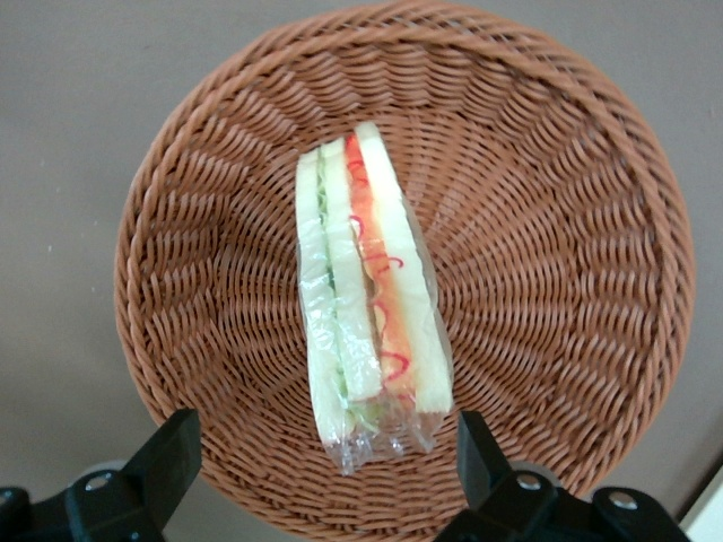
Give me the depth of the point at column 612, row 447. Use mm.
around 232 mm

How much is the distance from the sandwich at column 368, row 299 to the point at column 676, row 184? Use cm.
around 15.2 cm

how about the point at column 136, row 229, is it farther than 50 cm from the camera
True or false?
false

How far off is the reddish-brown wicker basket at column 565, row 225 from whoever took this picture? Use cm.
around 25.2 cm

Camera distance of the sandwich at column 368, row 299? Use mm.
around 170 mm

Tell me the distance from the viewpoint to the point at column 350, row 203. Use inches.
around 7.8 in

